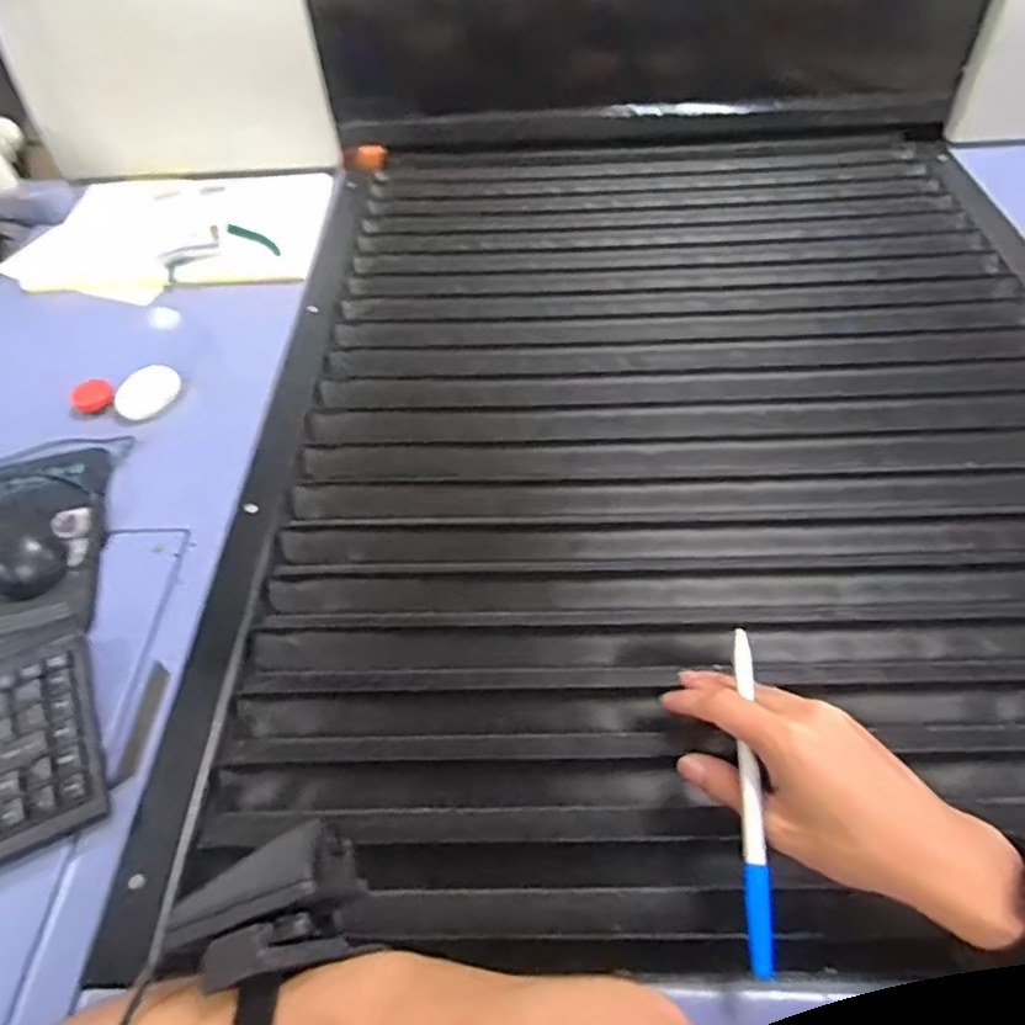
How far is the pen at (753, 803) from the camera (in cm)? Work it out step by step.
Edges: (744, 630), (763, 980)
Actual span parallel to the image plane ≈ 18.5 cm
Span in pixels = √((763 − 744)² + (980 − 630)²) = 351 px
Focal length ≈ 720 px
Distance = focal length × actual span / span in pixels = 720 × 18.5 / 351 = 37.9 cm
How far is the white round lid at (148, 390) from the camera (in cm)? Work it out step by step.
Edges: (117, 414), (177, 371)
Actual span parallel to the image plane ≈ 7.4 cm
Span in pixels = √((177 − 117)² + (414 − 371)²) = 74 px
Distance = focal length × actual span / span in pixels = 720 × 7.4 / 74 = 72.0 cm
